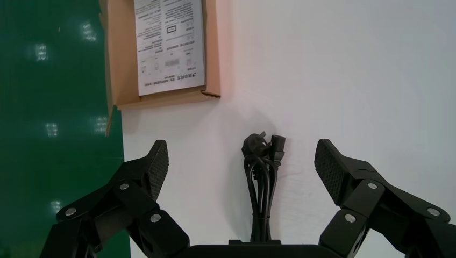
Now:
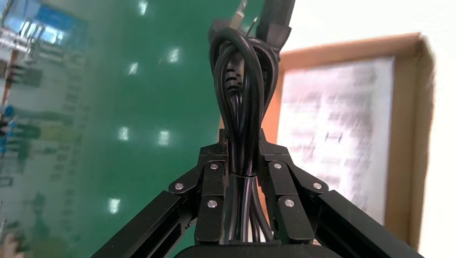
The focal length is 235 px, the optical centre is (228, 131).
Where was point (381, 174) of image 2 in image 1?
[202, 48]
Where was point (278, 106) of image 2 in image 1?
[131, 16]
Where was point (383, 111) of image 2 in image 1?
[198, 2]
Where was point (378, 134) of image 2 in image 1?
[197, 20]
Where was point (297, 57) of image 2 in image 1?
out of view
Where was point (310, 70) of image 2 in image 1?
out of view
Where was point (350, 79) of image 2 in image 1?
out of view
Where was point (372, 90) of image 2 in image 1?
out of view
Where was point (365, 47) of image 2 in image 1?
out of view
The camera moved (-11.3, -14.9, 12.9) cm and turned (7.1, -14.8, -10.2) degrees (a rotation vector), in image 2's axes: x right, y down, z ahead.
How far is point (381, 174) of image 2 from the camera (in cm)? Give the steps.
Same point in image 1: (202, 48)
Lens distortion: small
Corrected for the turn = (202, 48) rotated by (-7.1, 14.8, 10.2) degrees = (275, 81)
Disparity in x = 275 - 381 = -106 px
Pixels from centre = 275 - 228 = 47 px
Depth = (focal length * move right - pixels from centre * move ahead) / disparity = (235 * (-11.3) - 47 * 12.9) / (-106) = (-2655.5 - 606.3) / (-106) = -3261.8 / (-106) = 30.8 cm
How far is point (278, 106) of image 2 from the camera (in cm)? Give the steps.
Same point in image 1: (131, 16)
Lens distortion: small
Corrected for the turn = (131, 16) rotated by (-7.1, 14.8, 10.2) degrees = (216, 47)
Disparity in x = 216 - 278 = -62 px
Pixels from centre = 216 - 228 = -12 px
Depth = (focal length * move right - pixels from centre * move ahead) / disparity = (235 * (-11.3) - (-12) * 12.9) / (-62) = (-2655.5 - (-154.8)) / (-62) = -2500.7 / (-62) = 40.3 cm
